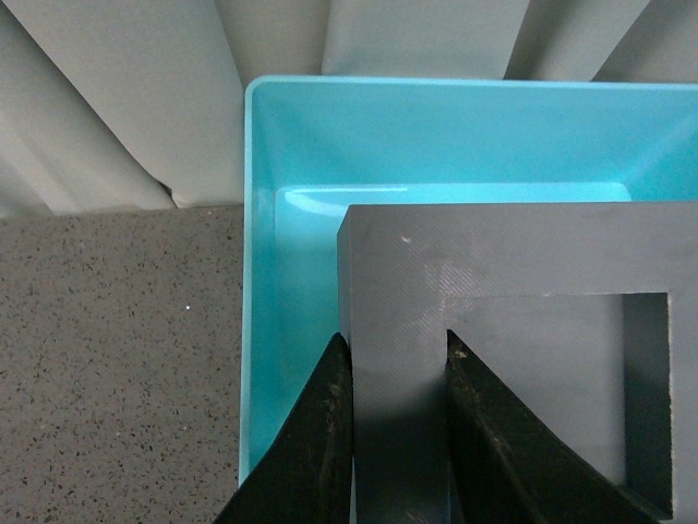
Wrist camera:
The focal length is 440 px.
What's the spatial distance between pixel [414, 72] and pixel [301, 465], in cm? Tell me briefly.
Answer: That's roughly 23.6 cm.
How far off is pixel [136, 419] from whoever took this picture, in cm? Tell me briefly.
Answer: Pixel [136, 419] sits about 26.1 cm away.
Is it the case that pixel [414, 72] is closer to the camera than pixel [557, 389]? Yes or no?
Answer: no
Out of pixel [512, 255] and pixel [277, 212], which is closer in? Tell me briefly.
Answer: That would be pixel [512, 255].
How far does the camera sit from pixel [296, 480], in cm? Tell me briefly.
Answer: Close to 6.1 cm.
